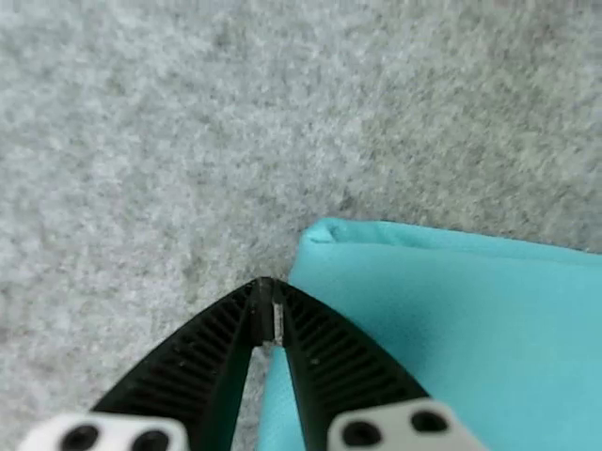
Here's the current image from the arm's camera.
> Let me check the distance from point (318, 289) to point (38, 143). [cm]
8.2 cm.
> distance camera point (38, 143)
[cm]
10.7 cm.
> Depth to point (63, 191), please. [cm]
11.0 cm.
> From point (322, 197), how far is point (63, 191), in cm?
6.7 cm.
> Point (318, 289) or point (378, 367), which one's closer?
Point (378, 367).
> Quick one: depth of point (236, 394), in cm?
10.1 cm.
> Tell me the distance from the viewpoint to point (206, 21). [cm]
10.4 cm.
> Say how far point (378, 367) is from point (236, 394). [cm]
3.4 cm.
